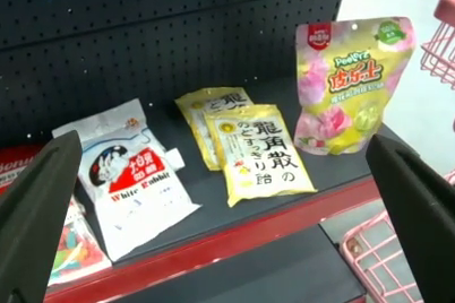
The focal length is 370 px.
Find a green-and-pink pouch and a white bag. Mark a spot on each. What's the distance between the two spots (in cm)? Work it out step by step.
Green-and-pink pouch: at (351, 81), depth: about 52.8 cm
White bag: at (126, 173), depth: about 51.5 cm
Gap across the image: about 34.5 cm
Depth gap = 52.8 - 51.5 = 1.3 cm
Total distance = sqrt(gap across the image^2 + depth gap^2) = sqrt(34.5^2 + 1.3^2) = 34.5 cm
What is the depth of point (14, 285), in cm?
8.1
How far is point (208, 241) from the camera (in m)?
0.50
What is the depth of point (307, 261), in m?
0.89
